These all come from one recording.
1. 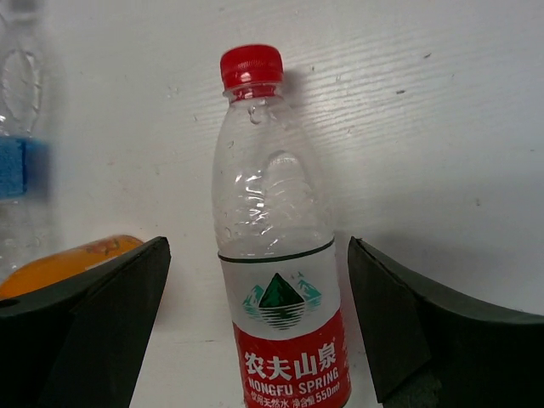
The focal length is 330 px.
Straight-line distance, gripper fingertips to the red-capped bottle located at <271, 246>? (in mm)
9 mm.
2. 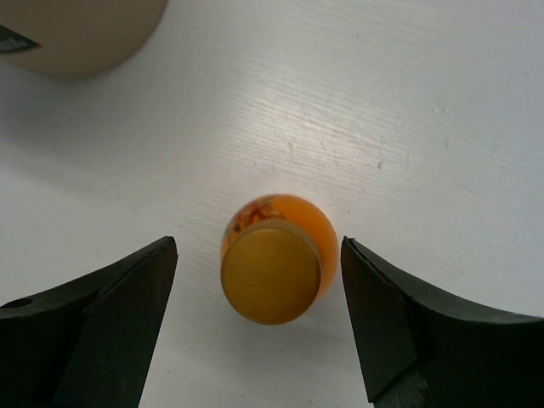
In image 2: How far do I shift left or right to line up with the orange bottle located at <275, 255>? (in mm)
Right: 8 mm.
